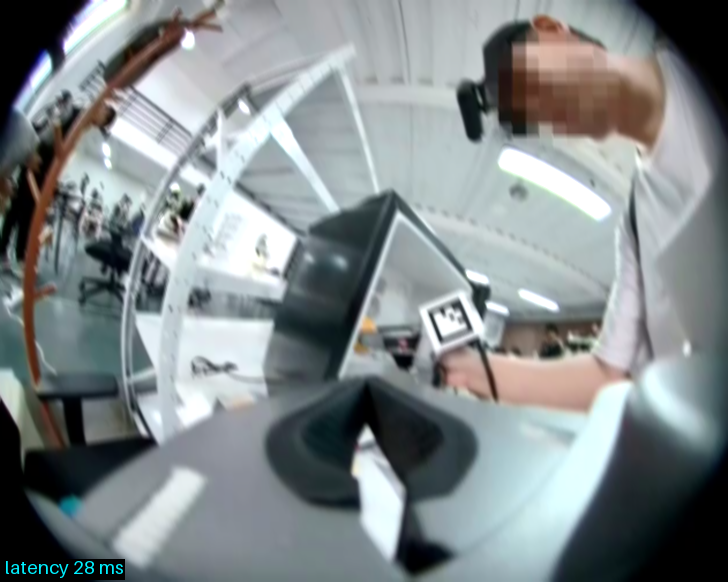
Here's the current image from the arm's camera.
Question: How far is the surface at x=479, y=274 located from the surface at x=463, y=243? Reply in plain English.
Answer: Straight-line distance, the surface at x=479, y=274 to the surface at x=463, y=243: 1.35 m.

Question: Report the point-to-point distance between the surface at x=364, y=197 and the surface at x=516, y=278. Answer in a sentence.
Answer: The surface at x=516, y=278 lies at a distance from the surface at x=364, y=197 of about 4.13 m.

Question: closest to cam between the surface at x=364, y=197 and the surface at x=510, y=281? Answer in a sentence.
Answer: Looking at the surface at x=364, y=197 and the surface at x=510, y=281, what sits nearer the lens is the surface at x=364, y=197.

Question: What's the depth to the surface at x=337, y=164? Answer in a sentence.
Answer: The surface at x=337, y=164 has a depth from the camera of 0.95 m.

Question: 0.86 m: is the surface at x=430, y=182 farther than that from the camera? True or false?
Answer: True

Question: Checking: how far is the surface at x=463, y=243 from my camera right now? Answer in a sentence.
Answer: The surface at x=463, y=243 appears at a camera distance of 3.04 m.

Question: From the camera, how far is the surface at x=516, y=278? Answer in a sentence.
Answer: The depth of the surface at x=516, y=278 is 3.29 m.

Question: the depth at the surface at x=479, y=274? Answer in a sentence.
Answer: The surface at x=479, y=274 is at a depth of 3.85 m.

